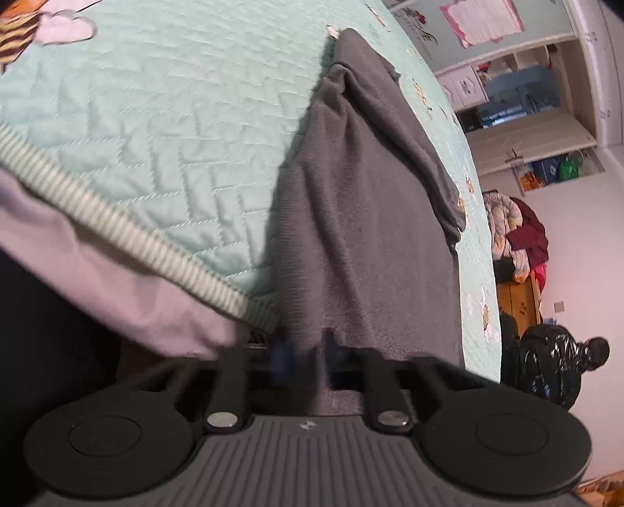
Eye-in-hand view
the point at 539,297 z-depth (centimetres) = 135.6
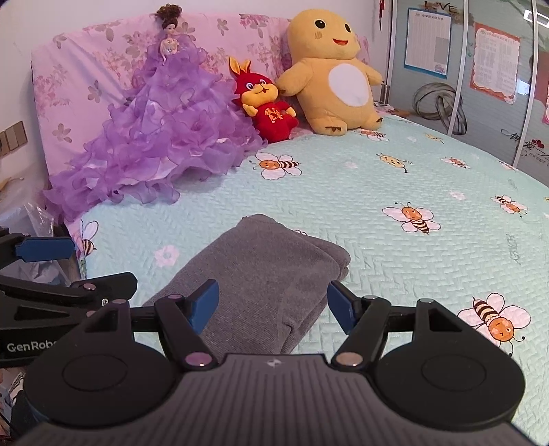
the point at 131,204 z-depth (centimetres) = 51.4
